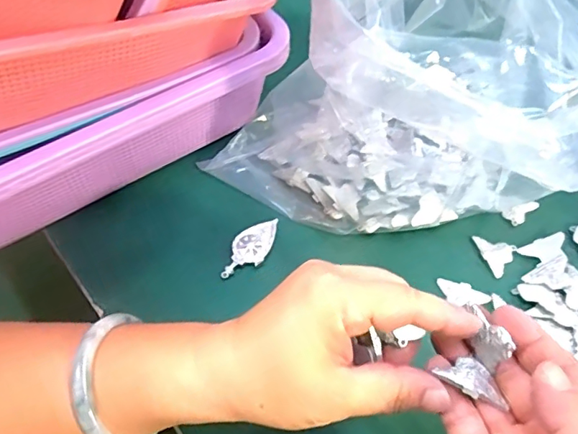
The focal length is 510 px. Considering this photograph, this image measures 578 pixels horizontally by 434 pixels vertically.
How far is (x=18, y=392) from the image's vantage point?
25.3cm

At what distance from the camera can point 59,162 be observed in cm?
31.7

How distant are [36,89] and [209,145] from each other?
0.156 metres

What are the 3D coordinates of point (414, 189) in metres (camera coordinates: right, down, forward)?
(0.096, -0.021, 0.394)

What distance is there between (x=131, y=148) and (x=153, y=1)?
3.81 inches

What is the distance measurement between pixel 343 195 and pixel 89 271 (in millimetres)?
197

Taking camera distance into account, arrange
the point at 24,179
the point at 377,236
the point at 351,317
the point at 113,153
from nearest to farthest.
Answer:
the point at 351,317
the point at 24,179
the point at 113,153
the point at 377,236

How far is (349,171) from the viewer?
0.406 metres

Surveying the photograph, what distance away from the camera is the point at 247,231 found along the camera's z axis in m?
0.384

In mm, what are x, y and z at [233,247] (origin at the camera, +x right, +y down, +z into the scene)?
(-41, 22, 375)

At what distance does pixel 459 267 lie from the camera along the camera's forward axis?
373 millimetres

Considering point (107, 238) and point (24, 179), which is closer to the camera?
point (24, 179)

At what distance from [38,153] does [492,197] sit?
1.060 ft

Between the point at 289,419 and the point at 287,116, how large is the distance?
0.889 ft

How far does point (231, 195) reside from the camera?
40.6 centimetres

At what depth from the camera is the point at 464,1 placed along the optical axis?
0.339 m

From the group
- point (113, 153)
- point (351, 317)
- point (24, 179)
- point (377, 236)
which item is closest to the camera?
point (351, 317)

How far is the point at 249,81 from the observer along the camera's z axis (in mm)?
375

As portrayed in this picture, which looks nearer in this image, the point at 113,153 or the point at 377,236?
the point at 113,153

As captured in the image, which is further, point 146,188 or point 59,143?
point 146,188

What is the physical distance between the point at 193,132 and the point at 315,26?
0.138 m

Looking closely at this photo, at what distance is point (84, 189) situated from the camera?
0.370m

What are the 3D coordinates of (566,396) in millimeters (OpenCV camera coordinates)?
(106, 69, 197)
